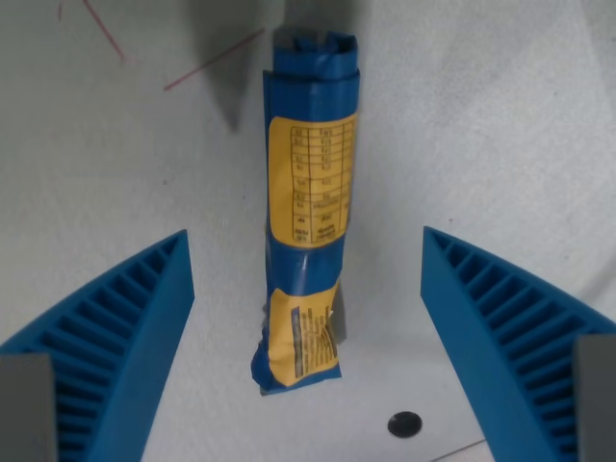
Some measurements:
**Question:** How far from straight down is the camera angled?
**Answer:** 26 degrees

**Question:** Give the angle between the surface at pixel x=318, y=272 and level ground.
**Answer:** 19 degrees

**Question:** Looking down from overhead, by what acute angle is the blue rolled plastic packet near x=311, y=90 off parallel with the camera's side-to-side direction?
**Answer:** 89 degrees

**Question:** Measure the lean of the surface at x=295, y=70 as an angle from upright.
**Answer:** 53 degrees

